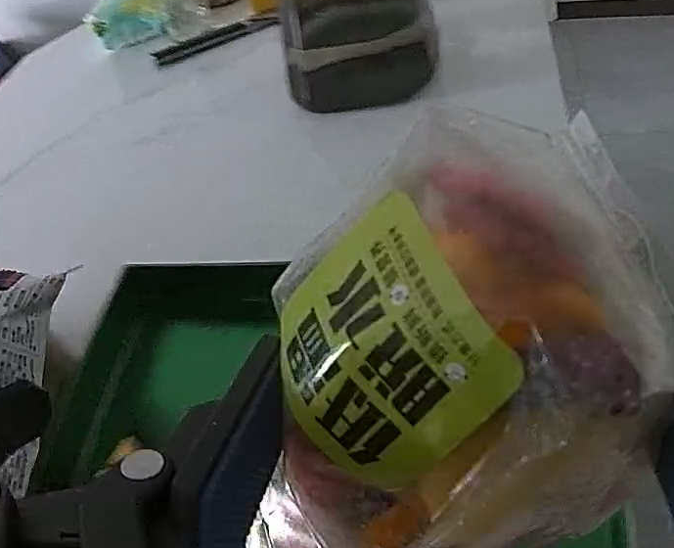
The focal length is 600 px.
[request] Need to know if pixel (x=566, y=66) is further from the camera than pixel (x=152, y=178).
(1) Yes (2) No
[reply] (1)
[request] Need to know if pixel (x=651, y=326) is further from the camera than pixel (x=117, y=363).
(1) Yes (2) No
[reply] (2)
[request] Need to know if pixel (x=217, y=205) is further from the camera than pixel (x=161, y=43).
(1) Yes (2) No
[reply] (2)
